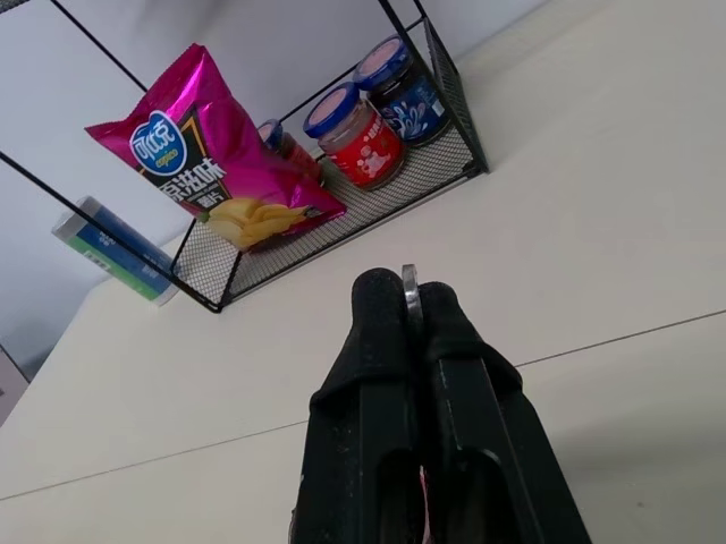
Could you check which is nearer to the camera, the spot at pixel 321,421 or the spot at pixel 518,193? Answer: The spot at pixel 321,421 is the nearer one.
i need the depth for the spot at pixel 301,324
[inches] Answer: Depth: 13.7 inches.
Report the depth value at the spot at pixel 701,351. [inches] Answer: 6.7 inches, roughly.
